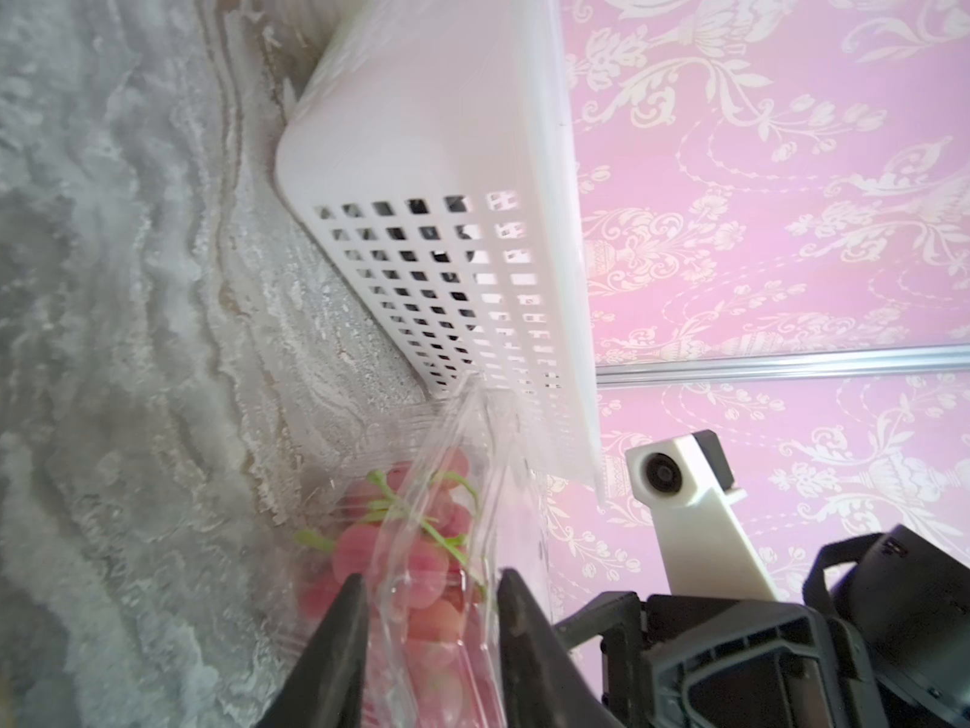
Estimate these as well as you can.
How far does the TCP still need to travel forward to reach the level of the white basket at [425, 173] (cm)? -> 6.6 cm
wrist camera vertical offset from the gripper's centerline to the white basket at [425, 173]
Report lengths in cm. -> up 7.9 cm
How far left/right must the TCP travel to sit in line with the white basket at [425, 173] (cm)? -> left 0.3 cm
